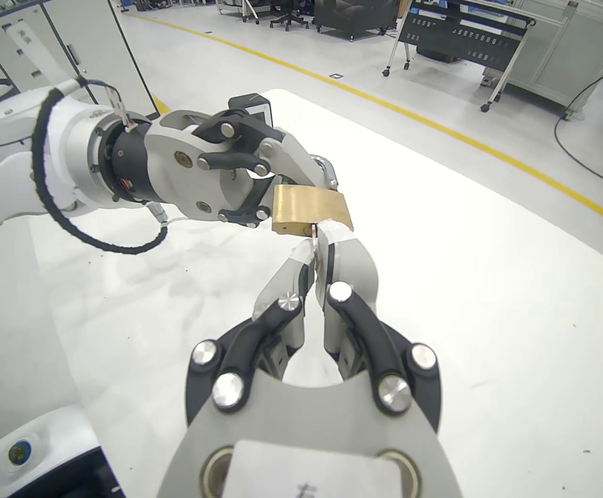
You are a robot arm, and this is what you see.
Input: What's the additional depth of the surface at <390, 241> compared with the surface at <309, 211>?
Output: about 17.5 centimetres
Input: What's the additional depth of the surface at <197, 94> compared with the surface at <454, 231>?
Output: about 194.3 centimetres
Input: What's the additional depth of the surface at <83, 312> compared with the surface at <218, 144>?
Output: about 12.2 centimetres
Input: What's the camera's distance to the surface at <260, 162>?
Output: about 14.1 centimetres
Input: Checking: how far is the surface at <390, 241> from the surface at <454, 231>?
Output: about 9.8 centimetres
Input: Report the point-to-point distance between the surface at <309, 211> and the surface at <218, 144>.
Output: about 7.0 centimetres
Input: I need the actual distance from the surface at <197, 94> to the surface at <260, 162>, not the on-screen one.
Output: about 273.2 centimetres
